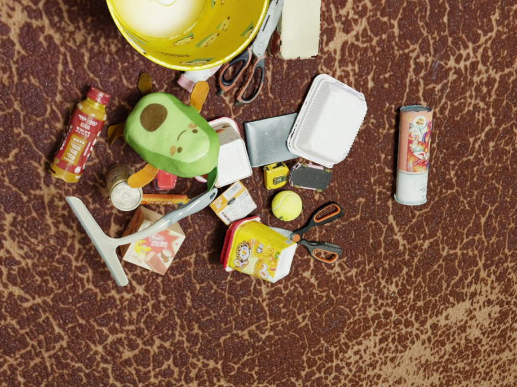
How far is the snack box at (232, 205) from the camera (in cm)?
103.6
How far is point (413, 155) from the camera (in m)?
1.121
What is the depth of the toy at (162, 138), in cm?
90.3
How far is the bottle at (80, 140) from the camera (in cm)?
93.2
